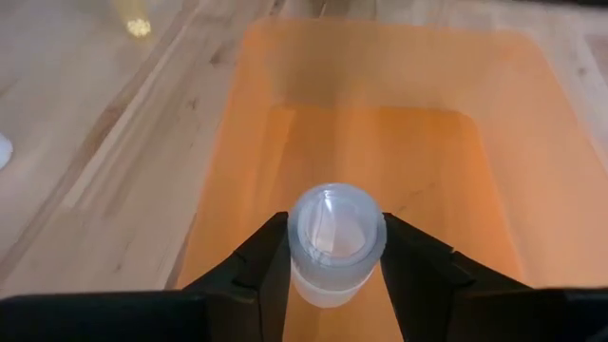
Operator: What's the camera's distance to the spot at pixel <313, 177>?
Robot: Approximately 212 millimeters
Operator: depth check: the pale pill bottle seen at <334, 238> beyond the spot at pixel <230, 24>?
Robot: No
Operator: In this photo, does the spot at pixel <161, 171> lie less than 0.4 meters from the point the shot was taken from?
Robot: Yes
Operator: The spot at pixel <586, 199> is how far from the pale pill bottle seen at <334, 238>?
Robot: Approximately 147 millimeters
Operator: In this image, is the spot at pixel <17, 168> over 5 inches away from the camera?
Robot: Yes
